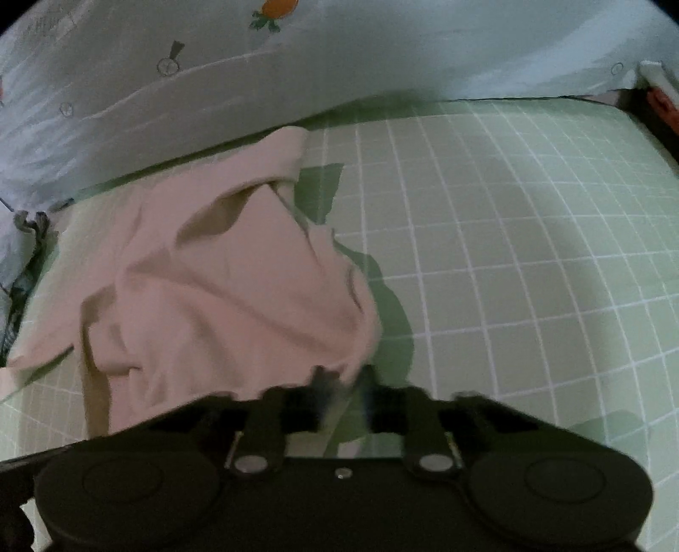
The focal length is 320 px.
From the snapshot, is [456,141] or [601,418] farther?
[456,141]

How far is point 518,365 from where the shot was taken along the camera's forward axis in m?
0.168

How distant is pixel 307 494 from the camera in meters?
0.047

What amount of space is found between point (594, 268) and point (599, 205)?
0.272 ft

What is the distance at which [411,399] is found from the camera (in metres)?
0.089

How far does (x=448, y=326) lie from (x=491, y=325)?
2.8cm

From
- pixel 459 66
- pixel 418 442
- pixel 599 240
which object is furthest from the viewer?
pixel 459 66

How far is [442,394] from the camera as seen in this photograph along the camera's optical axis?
168 millimetres

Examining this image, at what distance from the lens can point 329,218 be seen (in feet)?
0.833

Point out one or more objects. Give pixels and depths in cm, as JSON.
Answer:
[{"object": "white quilt", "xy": [297, 64], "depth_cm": 24.1}]

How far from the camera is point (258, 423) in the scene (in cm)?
7.1

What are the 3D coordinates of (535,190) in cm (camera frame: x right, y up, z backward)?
(16.6, 9.5, -23.6)

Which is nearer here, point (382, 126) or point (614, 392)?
point (614, 392)

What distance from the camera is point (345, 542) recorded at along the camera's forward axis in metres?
0.037

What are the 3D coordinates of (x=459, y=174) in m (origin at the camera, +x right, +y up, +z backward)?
(0.099, 0.111, -0.259)

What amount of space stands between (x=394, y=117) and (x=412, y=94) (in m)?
0.036

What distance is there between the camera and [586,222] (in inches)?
8.29

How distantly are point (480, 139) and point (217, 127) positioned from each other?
0.284 meters
